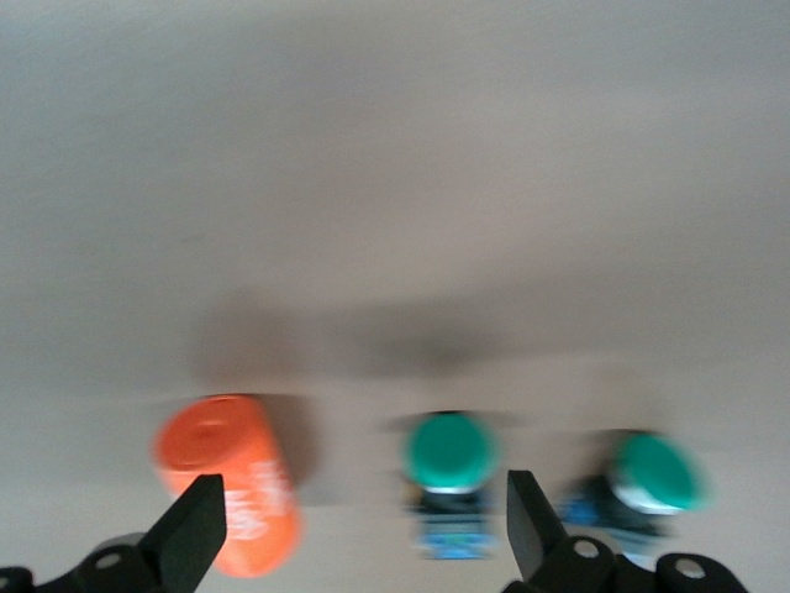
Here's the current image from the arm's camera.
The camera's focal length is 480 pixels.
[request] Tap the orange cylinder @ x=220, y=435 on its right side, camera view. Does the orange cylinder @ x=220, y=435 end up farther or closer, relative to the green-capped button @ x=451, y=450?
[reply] farther
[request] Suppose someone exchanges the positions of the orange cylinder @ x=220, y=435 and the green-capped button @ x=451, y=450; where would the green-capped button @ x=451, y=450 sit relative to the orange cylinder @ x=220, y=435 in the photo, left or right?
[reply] left
